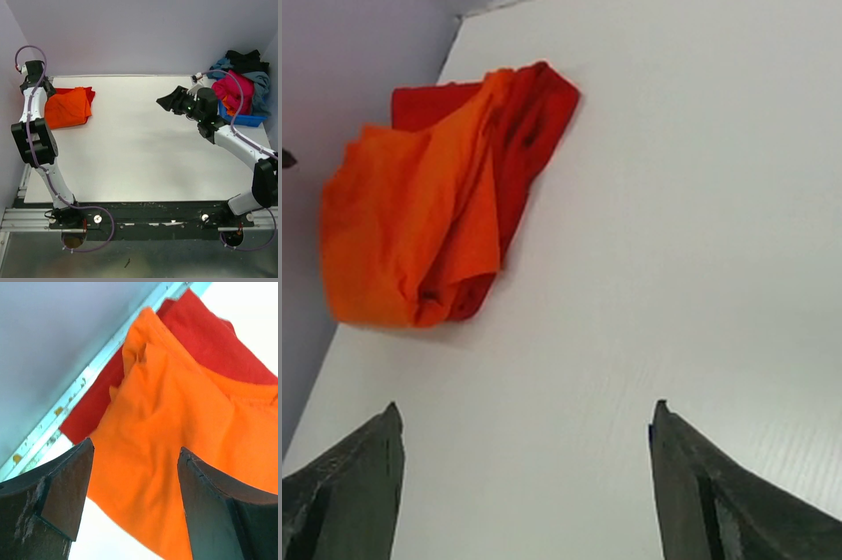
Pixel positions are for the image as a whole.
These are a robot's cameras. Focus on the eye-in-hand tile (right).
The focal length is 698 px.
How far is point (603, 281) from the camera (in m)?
0.47
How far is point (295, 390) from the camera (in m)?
0.77
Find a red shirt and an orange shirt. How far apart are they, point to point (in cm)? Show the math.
Red shirt: at (534, 114), depth ~ 55.3 cm
Orange shirt: at (406, 222), depth ~ 55.6 cm
Offset across the image ~ 13.3 cm
Depth offset = 55.6 - 55.3 = 0.3 cm
Straight-line distance = sqrt(offset across the image**2 + depth offset**2) = sqrt(13.3**2 + 0.3**2) = 13.3 cm
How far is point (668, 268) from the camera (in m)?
0.44
